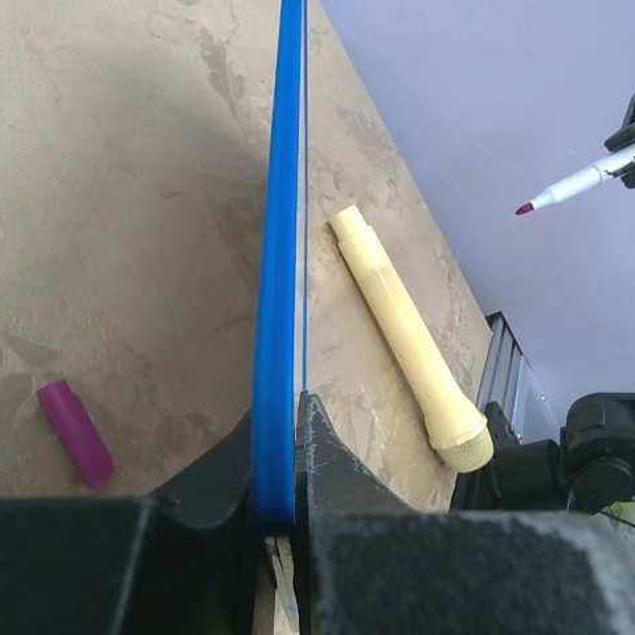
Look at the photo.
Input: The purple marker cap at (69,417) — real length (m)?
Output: 0.041
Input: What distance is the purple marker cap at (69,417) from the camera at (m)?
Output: 0.189
